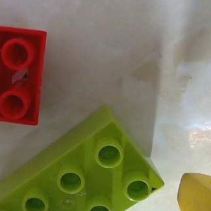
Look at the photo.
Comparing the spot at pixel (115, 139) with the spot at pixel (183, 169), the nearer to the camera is the spot at pixel (115, 139).
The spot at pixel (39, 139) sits 11 cm from the camera.
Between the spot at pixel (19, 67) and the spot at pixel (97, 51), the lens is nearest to the spot at pixel (19, 67).
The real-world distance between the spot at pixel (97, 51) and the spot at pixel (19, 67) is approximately 3 cm.
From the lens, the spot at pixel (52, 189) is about 9 cm away.
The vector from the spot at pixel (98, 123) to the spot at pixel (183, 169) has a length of 5 cm.
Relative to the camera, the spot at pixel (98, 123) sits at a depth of 9 cm.
